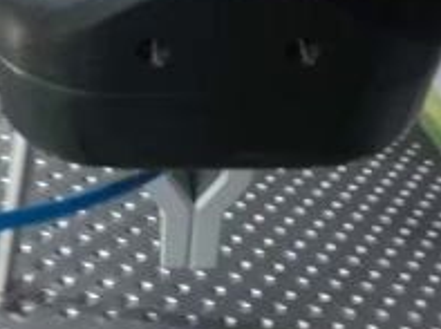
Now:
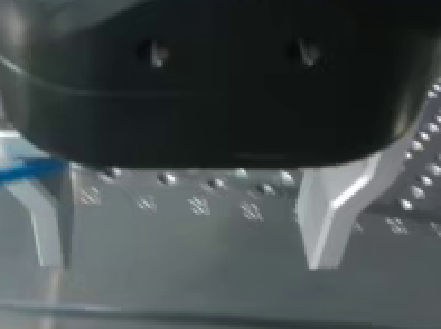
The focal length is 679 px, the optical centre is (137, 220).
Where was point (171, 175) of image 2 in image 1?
[113, 311]
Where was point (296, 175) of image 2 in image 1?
[219, 300]
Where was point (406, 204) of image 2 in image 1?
[302, 324]
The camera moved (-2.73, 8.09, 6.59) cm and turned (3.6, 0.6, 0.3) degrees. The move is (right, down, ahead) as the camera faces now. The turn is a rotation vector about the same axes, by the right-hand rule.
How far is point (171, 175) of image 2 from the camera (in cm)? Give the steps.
In image 1: (113, 311)
Lens distortion: small
Corrected for the turn = (113, 311) rotated by (-3.6, -0.6, -0.3) degrees = (106, 355)
Shift in y = 355 - 175 = 180 px
Pixels from centre = 355 - 220 = 135 px
Depth = (focal length * move down - pixels from centre * move ahead) / shift = (679 * 8.09 - 135 * 6.59) / 180 = (5493.11 - 889.65) / 180 = 4603.46 / 180 = 25.6 cm
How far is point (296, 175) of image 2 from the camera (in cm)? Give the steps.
In image 1: (219, 300)
Lens distortion: small
Corrected for the turn = (219, 300) rotated by (-3.6, -0.6, -0.3) degrees = (213, 343)
Shift in y = 343 - 175 = 168 px
Pixels from centre = 343 - 220 = 123 px
Depth = (focal length * move down - pixels from centre * move ahead) / shift = (679 * 8.09 - 123 * 6.59) / 168 = (5493.11 - 810.57) / 168 = 4682.54 / 168 = 27.9 cm
